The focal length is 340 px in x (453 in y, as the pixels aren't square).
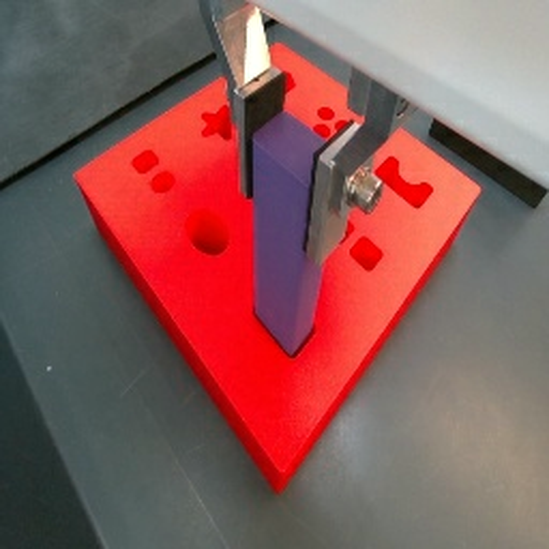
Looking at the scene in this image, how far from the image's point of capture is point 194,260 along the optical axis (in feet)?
0.737

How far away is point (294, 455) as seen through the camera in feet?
0.562

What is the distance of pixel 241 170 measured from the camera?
0.145m

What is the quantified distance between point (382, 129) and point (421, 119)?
1.068 ft

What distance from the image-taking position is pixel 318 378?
0.190 m

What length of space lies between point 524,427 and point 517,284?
98 millimetres

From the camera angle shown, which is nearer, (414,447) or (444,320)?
(414,447)

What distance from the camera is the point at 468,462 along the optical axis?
0.218m

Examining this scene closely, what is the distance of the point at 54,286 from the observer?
0.271 meters

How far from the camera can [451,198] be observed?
25.6 centimetres

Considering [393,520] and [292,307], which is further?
[393,520]

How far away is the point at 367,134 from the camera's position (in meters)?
0.113

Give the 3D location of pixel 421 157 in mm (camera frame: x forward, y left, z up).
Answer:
(276, -127, 74)

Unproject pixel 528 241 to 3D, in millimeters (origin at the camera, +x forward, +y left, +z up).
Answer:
(305, -239, 25)

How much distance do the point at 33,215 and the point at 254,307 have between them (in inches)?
9.40

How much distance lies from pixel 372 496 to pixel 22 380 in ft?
0.797

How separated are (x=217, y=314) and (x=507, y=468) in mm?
203

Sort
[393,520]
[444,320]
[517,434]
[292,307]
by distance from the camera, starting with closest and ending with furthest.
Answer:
[292,307] → [393,520] → [517,434] → [444,320]

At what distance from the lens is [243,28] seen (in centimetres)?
12.3

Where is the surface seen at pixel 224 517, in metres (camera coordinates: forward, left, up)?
(0.201, 0.026, -0.109)

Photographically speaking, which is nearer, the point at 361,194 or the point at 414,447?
the point at 361,194

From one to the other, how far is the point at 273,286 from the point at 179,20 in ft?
1.111

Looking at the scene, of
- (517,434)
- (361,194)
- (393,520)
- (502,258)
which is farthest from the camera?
(502,258)
